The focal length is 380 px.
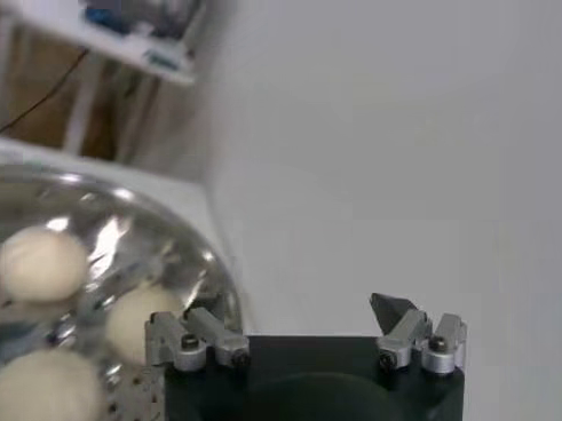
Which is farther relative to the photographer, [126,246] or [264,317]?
[264,317]

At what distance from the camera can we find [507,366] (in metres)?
0.320

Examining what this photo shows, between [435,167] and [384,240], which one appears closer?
[435,167]

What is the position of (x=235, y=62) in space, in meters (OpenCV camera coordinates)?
(-0.117, -0.379, 0.961)

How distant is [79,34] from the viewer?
2.337 ft

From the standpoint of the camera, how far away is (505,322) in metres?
0.328

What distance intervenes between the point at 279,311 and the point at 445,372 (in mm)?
498

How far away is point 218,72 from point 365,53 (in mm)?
594

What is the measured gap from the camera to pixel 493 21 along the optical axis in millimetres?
389

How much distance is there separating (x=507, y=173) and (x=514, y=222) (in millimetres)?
48

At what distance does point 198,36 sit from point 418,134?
90.1cm

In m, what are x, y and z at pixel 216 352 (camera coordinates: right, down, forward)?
(-0.025, 0.056, 0.148)

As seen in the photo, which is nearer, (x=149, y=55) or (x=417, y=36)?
(x=417, y=36)

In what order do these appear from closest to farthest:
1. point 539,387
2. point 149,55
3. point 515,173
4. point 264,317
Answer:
point 539,387, point 515,173, point 264,317, point 149,55

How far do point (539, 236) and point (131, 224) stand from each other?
40.7cm

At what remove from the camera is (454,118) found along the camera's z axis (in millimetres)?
408

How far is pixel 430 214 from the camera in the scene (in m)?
0.413

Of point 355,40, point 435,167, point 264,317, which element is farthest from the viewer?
point 264,317

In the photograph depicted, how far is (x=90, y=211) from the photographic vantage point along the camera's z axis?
41.2 centimetres

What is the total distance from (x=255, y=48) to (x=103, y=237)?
63.2 centimetres

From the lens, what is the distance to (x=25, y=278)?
0.327m

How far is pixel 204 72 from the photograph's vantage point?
112.5 cm

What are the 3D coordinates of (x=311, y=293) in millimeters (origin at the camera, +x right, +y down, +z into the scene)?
(46, 125, 563)
